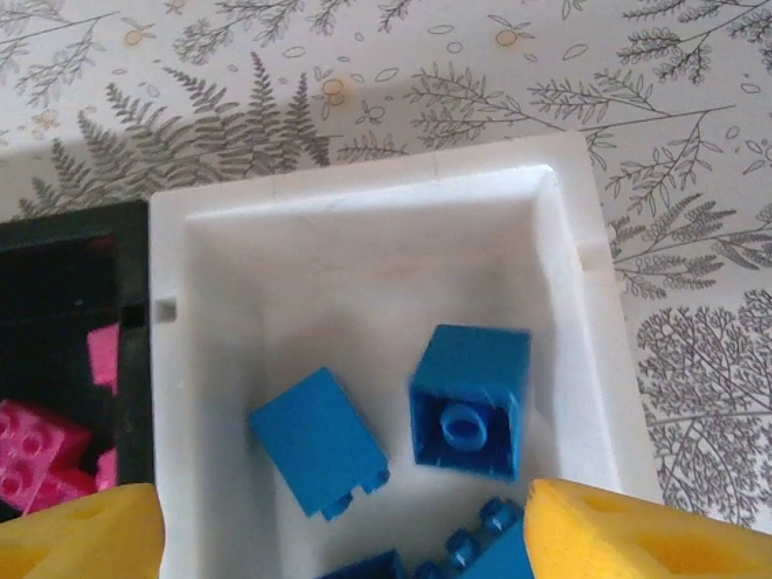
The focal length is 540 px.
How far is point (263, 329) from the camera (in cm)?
21.3
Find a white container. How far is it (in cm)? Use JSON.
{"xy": [296, 273], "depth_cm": 19.5}
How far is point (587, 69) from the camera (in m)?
0.224
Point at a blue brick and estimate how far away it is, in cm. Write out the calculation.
Pixel: (316, 440)
Edges: (286, 392), (351, 494)
Size in pixels = √((351 − 286)² + (494 − 392)²) = 121 px
Physical size ≈ 3.9 cm
Distance from the camera = focal length × physical size ÷ size in pixels = 540 × 3.9 ÷ 121 = 17.4 cm
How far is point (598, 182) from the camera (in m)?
0.214
